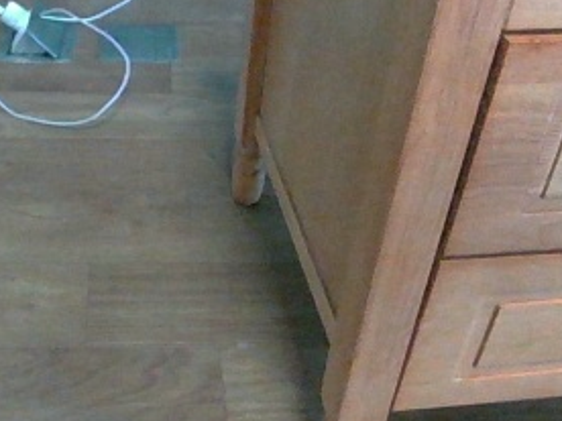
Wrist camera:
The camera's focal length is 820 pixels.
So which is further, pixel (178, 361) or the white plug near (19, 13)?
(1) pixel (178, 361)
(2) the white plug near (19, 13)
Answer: 2
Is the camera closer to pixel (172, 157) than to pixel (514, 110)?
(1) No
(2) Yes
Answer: 1
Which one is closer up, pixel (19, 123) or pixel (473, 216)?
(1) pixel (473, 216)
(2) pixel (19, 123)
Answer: 1
